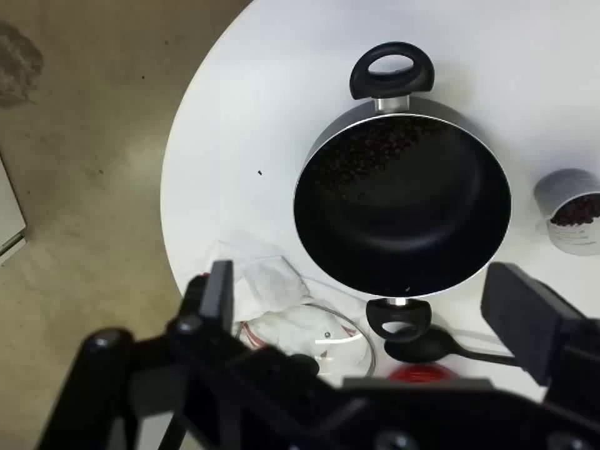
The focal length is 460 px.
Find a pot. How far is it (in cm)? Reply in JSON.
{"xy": [404, 194], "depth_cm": 64.3}
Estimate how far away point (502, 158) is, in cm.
58.8
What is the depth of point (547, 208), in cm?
54.5
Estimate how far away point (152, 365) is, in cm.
10.9
